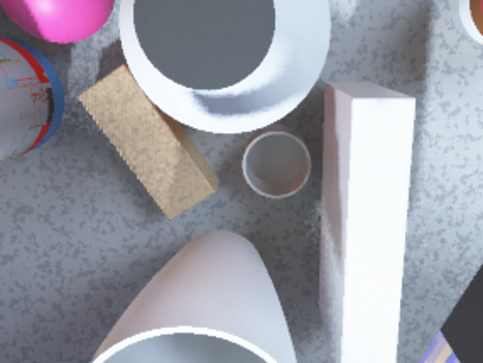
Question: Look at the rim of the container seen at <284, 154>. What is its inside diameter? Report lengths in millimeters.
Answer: 36

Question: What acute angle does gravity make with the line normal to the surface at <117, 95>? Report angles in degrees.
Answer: 0

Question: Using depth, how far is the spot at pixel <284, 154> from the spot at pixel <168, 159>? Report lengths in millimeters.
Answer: 70

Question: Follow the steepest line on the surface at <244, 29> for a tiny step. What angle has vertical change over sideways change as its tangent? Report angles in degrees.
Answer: 0

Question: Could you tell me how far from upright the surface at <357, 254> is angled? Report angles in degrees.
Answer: 89

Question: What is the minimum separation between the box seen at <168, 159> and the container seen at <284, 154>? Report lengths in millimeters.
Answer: 19

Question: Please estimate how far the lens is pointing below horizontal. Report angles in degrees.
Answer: 75

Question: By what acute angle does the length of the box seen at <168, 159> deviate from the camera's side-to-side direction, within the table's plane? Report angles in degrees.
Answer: 56

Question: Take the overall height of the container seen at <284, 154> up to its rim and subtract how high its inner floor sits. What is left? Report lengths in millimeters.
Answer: 24

